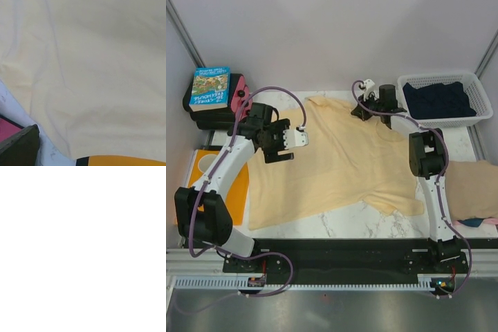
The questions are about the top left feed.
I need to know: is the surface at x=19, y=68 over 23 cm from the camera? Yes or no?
yes

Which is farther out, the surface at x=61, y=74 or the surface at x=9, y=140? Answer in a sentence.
The surface at x=61, y=74 is farther.

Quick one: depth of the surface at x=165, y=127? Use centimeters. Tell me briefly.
Estimated at 29.2 cm.

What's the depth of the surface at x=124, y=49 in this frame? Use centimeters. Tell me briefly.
Depth: 28.2 cm.

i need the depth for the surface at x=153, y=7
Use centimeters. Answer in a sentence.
The surface at x=153, y=7 sits about 24.6 cm away.

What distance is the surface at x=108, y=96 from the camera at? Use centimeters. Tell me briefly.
Around 31.8 cm.

